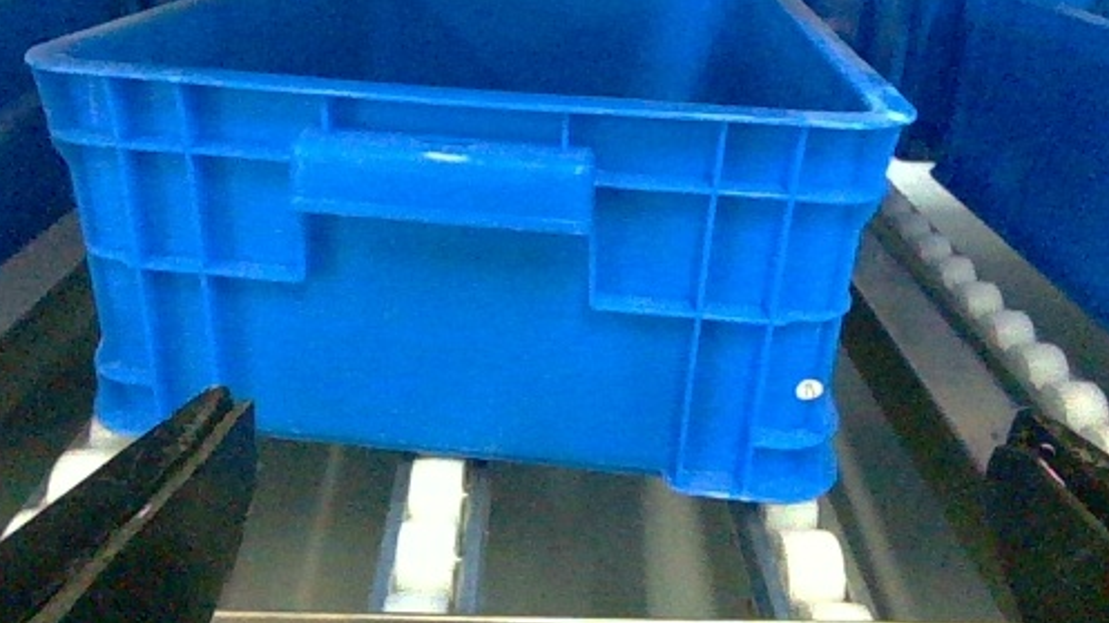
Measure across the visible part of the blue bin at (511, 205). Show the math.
Physical span ~ 28.7 cm
Endpoints: (66, 157), (855, 243)
Span in pixels = sqrt((855 - 66)**2 + (243 - 157)**2) = 794 px
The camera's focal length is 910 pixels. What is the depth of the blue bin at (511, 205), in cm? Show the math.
Distance from the camera = focal length * physical span / span in pixels = 910 * 28.7 / 794 = 32.9 cm
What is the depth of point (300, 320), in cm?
34.5
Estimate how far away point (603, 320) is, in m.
0.33
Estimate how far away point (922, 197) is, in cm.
73.9
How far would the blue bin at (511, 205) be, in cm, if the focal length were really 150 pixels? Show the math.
Distance from the camera = focal length * physical span / span in pixels = 150 * 28.7 / 794 = 5.4 cm
